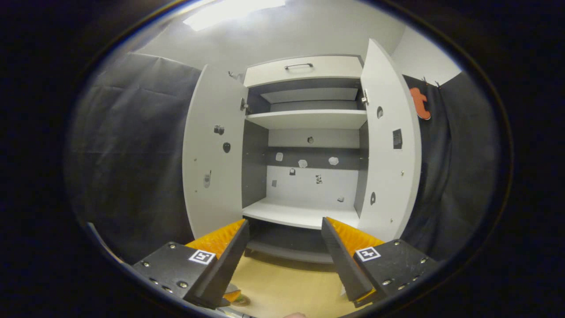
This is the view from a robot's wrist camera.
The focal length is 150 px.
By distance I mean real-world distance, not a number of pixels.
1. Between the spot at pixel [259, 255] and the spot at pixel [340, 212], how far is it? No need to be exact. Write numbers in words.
twenty inches
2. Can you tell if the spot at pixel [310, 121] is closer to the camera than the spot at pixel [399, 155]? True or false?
false
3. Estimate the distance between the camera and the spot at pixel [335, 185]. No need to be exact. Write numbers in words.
twenty-eight inches
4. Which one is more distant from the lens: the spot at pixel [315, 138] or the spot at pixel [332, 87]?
the spot at pixel [315, 138]
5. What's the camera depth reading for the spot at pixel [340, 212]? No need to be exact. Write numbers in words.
twenty-four inches
